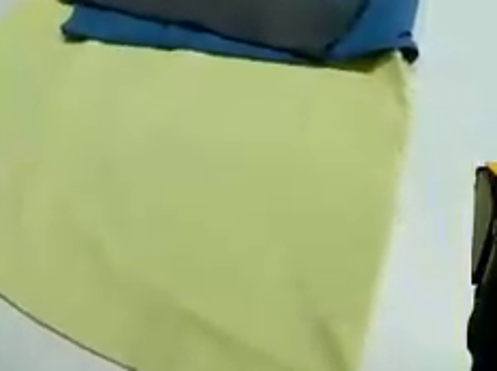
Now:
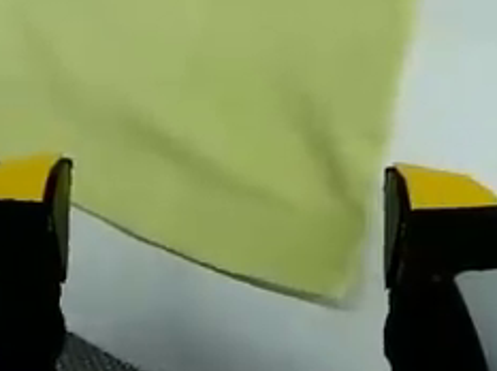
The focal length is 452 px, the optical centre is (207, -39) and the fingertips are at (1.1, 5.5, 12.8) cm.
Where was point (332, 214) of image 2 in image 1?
out of view
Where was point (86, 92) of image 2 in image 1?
[128, 279]
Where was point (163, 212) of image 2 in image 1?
out of view
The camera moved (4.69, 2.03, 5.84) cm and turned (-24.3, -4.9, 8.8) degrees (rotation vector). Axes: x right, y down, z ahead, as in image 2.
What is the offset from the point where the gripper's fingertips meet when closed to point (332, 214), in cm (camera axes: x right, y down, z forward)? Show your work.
Same point in image 1: out of view, so can't triangulate
Depth by eye: about 12.2 cm
Right of the camera: about 3.9 cm
Down from the camera: about 7.9 cm
Offset = (right, down, depth) - fingertips = (3.9, 7.9, 12.2) - (1.1, 5.5, 12.8) = (2.8, 2.4, -0.6) cm
Between the fingers? no
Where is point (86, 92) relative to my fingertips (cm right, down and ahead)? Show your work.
Same point in image 1: (128, 279)
Lens distortion: noticeable, but triangulation still works here
Corrected for the turn = (128, 279) rotated by (24.3, 4.9, -8.8) degrees = (205, 51)
Disparity in x = 205 - 86 = 119 px
Pixels from centre = 205 - 207 = -2 px
Depth = (focal length * move right - pixels from centre * move ahead) / disparity = (452 * 4.69 - (-2) * 5.84) / 119 = (2119.88 - (-11.68)) / 119 = 2131.56 / 119 = 17.9 cm
Right of the camera: about -5.1 cm
Down from the camera: about 5.5 cm
Offset = (right, down, depth) - fingertips = (-5.1, 5.5, 17.9) - (1.1, 5.5, 12.8) = (-6.2, 0.0, 5.1) cm
Between the fingers? no
